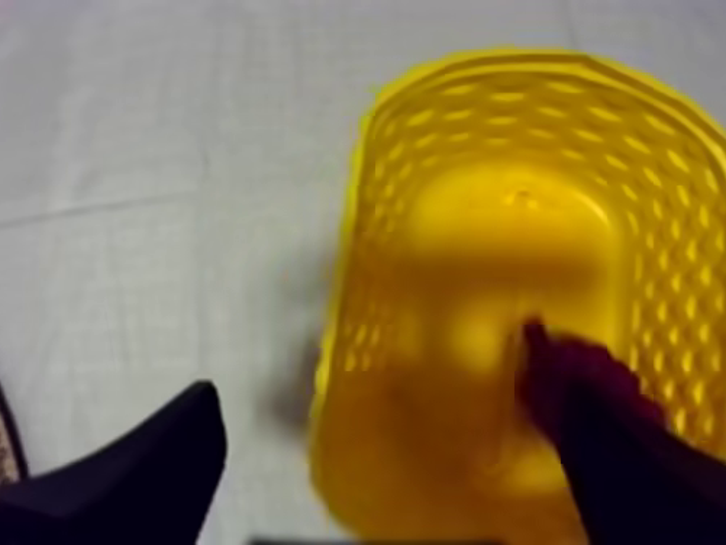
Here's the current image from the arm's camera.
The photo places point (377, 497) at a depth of 0.235 metres.
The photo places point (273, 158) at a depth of 0.325 metres.
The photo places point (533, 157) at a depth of 0.291 metres.
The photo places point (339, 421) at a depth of 0.221 metres.
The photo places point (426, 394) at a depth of 0.292 metres.
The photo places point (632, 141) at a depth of 0.245 metres.
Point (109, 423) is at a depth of 0.307 metres.
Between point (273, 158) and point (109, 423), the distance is 0.187 metres.
